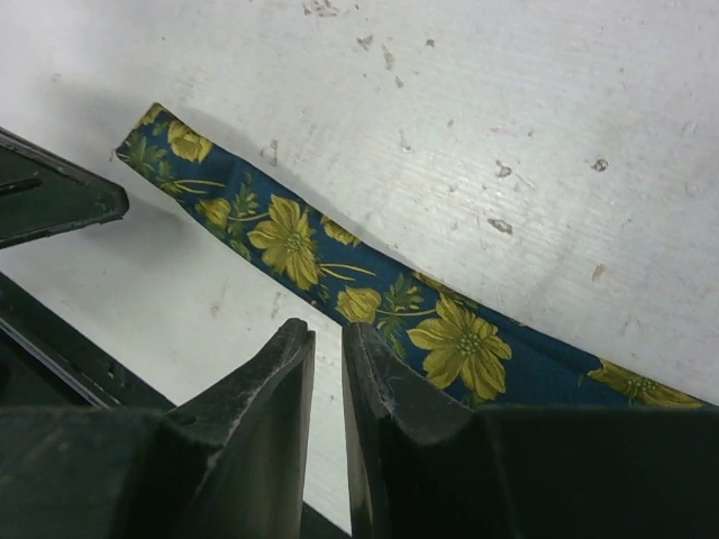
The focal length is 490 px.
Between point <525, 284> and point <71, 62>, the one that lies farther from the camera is point <71, 62>.
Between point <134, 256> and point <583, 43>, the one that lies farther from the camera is point <134, 256>.
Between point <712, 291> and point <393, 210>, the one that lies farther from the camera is point <393, 210>.
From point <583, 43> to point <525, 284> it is 0.10 m.
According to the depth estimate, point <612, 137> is 0.20 m from the camera.
